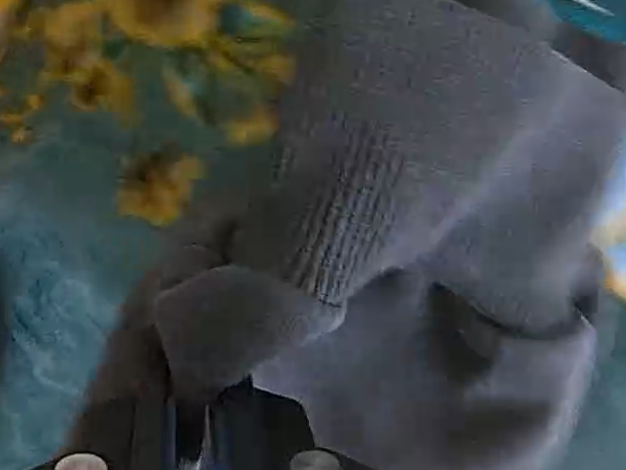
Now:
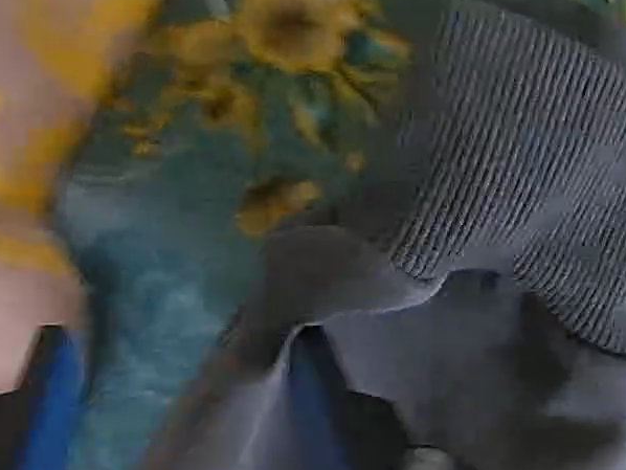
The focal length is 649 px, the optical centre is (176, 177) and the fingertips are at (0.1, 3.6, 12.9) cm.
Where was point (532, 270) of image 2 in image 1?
[441, 260]
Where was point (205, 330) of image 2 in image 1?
[98, 314]
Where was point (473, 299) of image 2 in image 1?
[378, 295]
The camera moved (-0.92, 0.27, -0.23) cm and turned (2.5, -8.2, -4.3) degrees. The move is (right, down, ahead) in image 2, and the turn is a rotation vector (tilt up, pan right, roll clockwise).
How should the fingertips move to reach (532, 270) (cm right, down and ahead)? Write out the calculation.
In image 1: (441, 260)
Lens distortion: too large to triangulate
Estimated depth ≈ 12.0 cm
Right of the camera ≈ 7.4 cm
Down from the camera ≈ 1.9 cm
Offset = (right, down, depth) − fingertips = (7.4, 1.9, 12.0) − (0.1, 3.6, 12.9) = (7.3, -1.7, -0.9) cm
Is that point where the fingertips would close? no
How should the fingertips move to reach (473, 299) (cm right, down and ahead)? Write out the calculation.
In image 1: (378, 295)
Lens distortion: too large to triangulate
Estimated depth ≈ 14.0 cm
Right of the camera ≈ 7.0 cm
Down from the camera ≈ 2.9 cm
Offset = (right, down, depth) − fingertips = (7.0, 2.9, 14.0) − (0.1, 3.6, 12.9) = (6.9, -0.7, 1.1) cm
Is that point where the fingertips would close? no
